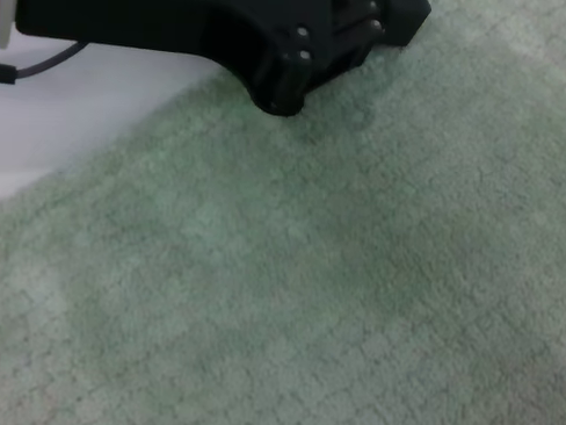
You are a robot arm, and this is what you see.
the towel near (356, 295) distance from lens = 22.8 centimetres
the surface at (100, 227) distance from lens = 24.4 centimetres
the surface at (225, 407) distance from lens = 21.5 centimetres
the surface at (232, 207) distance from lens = 24.4 centimetres
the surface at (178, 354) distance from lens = 22.2 centimetres
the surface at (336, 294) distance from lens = 22.8 centimetres
